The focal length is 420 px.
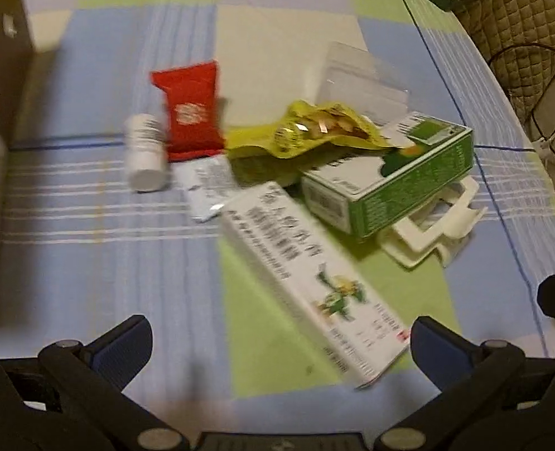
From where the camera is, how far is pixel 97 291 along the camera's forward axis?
222 mm

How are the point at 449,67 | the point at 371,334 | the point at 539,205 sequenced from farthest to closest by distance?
the point at 449,67 > the point at 539,205 > the point at 371,334

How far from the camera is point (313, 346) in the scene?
0.753ft

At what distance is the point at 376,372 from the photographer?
20.1cm

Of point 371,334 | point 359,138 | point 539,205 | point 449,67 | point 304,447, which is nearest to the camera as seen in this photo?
point 304,447

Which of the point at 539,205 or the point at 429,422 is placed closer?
the point at 429,422

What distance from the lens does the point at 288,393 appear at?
0.21m

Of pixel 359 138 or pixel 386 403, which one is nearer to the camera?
pixel 386 403

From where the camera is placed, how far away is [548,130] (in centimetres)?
80.0

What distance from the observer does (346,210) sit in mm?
229

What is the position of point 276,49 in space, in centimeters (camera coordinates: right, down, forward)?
(-0.1, -15.5, 34.5)

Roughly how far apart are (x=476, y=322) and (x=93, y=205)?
0.861ft

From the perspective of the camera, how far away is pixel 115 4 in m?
0.34

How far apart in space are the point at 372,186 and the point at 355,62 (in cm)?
17.1

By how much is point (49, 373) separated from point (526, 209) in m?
0.36

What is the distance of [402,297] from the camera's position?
25.3 cm

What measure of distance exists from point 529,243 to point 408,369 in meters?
0.16

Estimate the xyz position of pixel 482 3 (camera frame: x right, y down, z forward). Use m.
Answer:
(0.358, -0.388, 0.587)

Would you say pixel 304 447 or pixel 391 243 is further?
pixel 391 243

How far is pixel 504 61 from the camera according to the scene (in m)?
0.72

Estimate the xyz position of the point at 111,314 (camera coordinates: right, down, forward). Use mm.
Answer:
(-93, 50, 217)

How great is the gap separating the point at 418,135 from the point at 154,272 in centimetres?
19.0

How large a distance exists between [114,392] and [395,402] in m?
0.19
